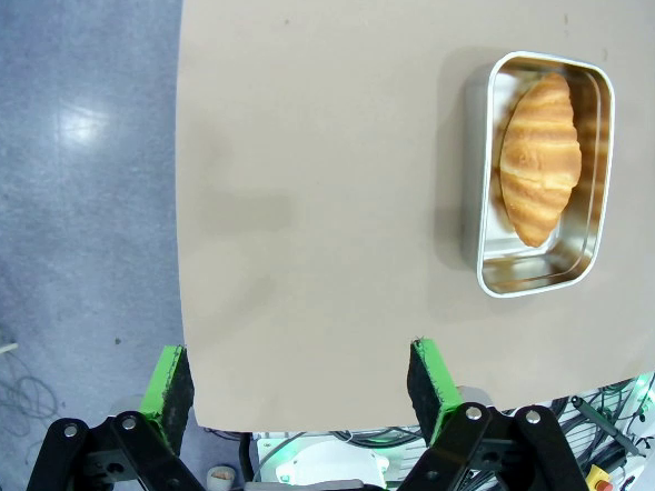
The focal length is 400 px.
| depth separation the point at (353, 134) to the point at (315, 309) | 5.0 cm |
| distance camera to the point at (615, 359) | 44.4 cm |
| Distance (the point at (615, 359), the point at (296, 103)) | 52.1 cm |
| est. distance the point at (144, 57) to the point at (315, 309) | 101.9 cm |
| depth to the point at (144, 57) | 99.3 cm |
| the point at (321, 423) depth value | 40.7 cm |
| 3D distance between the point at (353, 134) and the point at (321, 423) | 29.7 cm |
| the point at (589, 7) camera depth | 27.7 cm |
